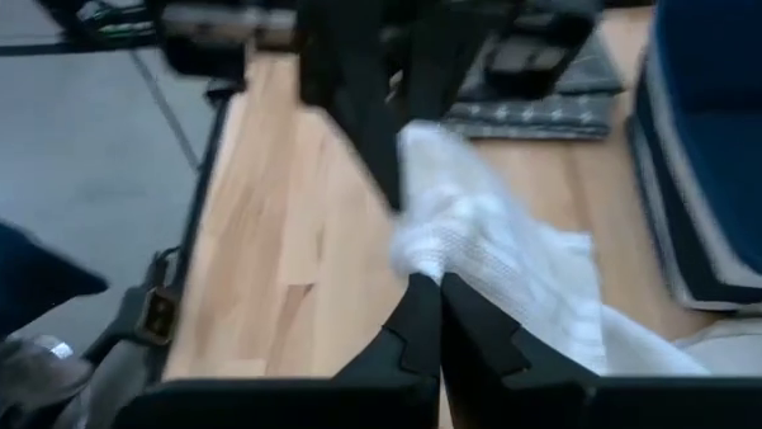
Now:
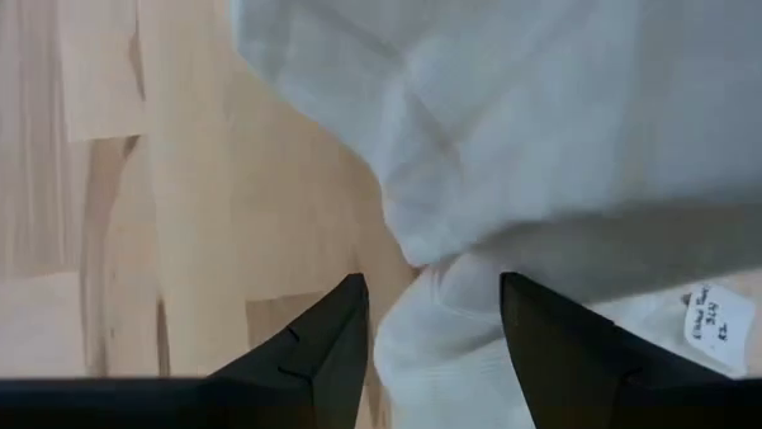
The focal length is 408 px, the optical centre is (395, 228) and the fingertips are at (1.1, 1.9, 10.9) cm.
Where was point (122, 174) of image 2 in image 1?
[300, 305]
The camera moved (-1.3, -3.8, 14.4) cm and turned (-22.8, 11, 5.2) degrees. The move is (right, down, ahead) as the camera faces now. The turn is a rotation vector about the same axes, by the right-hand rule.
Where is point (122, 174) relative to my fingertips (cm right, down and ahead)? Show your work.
Match in image 1: (300, 305)
Lens distortion: small
Corrected for the turn = (300, 305) rotated by (22.8, -11, -5.2) degrees = (212, 153)
Shift in x = 212 − 122 = 90 px
Pixels from centre = 212 − 395 = -183 px
Depth = (focal length × move right − pixels from centre × move ahead) ÷ shift = (408 × (-1.3) − (-183) × 14.4) ÷ 90 = (-530.4 − (-2635.2)) ÷ 90 = 2104.8 ÷ 90 = 23.4 cm
Right of the camera = (x − centre x) × depth ÷ focal length = (122 − 395) × 23.4 ÷ 408 = -15.7 cm
Down from the camera = (y − centre y) × depth ÷ focal length = (174 − 228) × 23.4 ÷ 408 = -3.1 cm
Offset = (right, down, depth) − fingertips = (-15.7, -3.1, 23.4) − (1.1, 1.9, 10.9) = (-16.8, -5.0, 12.5) cm
Would the fingertips close on that exact spot? no
